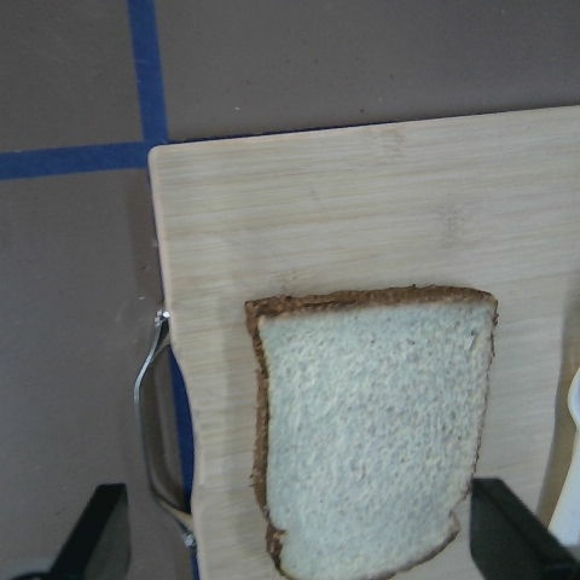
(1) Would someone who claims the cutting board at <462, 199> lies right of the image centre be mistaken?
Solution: no
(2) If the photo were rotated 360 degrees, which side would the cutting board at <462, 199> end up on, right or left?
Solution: right
